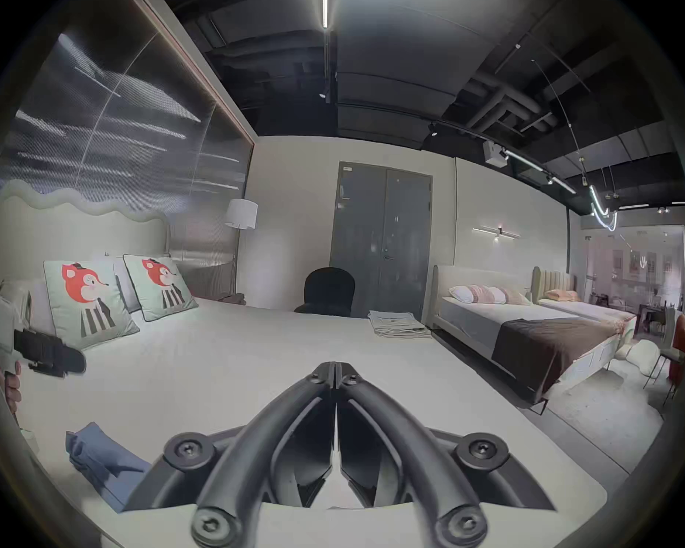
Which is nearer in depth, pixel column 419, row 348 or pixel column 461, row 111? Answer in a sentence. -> Between pixel column 461, row 111 and pixel column 419, row 348, the nearer to the camera turns out to be pixel column 419, row 348.
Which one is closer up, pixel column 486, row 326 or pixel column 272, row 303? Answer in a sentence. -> Of pixel column 486, row 326 and pixel column 272, row 303, the one in front from the camera's view is pixel column 486, row 326.
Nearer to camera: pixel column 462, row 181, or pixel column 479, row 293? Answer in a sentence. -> Of pixel column 479, row 293 and pixel column 462, row 181, the one nearer the lens is pixel column 479, row 293.
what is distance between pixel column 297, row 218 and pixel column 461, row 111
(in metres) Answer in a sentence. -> The actual distance between pixel column 297, row 218 and pixel column 461, row 111 is close to 3.36 m.
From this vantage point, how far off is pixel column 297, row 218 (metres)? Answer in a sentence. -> Pixel column 297, row 218 appears at a camera distance of 2.79 m.
